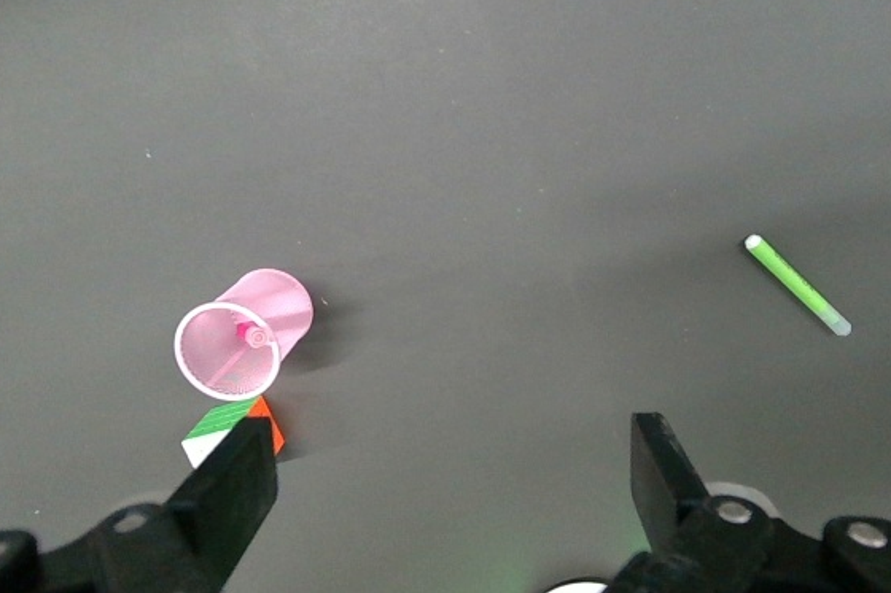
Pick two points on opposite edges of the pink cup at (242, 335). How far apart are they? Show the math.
Physical size ≈ 12.3 cm
Edges: (194, 384), (296, 282)
Size in the image = √((296 − 194)² + (384 − 282)²) = 144 px
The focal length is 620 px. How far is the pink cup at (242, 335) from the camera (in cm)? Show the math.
Depth = focal length × physical size / size in the image = 620 × 12.3 / 144 = 53.0 cm
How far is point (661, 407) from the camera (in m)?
0.607
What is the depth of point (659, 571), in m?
0.083
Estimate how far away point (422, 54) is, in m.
0.533
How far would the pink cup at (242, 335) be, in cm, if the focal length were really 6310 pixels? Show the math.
Depth = focal length × physical size / size in the image = 6310 × 12.3 / 144 = 539.0 cm
